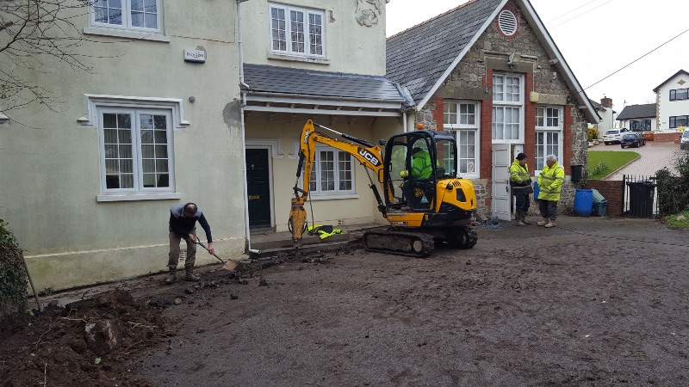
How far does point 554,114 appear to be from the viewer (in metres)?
16.0

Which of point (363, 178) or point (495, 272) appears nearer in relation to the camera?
point (495, 272)

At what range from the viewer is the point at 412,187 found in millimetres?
10203

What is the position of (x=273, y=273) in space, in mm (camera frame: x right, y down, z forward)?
(-1255, 1407, 8867)

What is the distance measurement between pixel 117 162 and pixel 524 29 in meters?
12.1

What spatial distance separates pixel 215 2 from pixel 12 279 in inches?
243

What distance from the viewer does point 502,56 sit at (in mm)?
14648

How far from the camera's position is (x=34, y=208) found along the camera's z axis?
813cm

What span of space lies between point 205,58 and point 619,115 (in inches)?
2867

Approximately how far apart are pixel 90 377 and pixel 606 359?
4843mm

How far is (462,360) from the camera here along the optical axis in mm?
4844

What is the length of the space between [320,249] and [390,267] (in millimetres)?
2265

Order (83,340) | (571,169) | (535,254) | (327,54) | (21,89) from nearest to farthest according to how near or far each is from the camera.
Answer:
(83,340) → (21,89) → (535,254) → (327,54) → (571,169)

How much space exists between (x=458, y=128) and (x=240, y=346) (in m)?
10.3

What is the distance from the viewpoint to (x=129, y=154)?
357 inches

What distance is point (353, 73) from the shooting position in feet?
45.4

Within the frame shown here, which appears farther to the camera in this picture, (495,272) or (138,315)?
(495,272)

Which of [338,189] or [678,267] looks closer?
[678,267]

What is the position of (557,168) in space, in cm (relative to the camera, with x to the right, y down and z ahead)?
(557, -64, 1312)

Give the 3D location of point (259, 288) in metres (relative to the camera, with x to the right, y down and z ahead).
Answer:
(-1.32, 1.48, 7.82)

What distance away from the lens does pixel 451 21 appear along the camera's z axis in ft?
51.9

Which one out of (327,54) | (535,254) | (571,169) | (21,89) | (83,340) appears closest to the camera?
(83,340)

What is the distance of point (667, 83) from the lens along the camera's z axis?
2319 inches
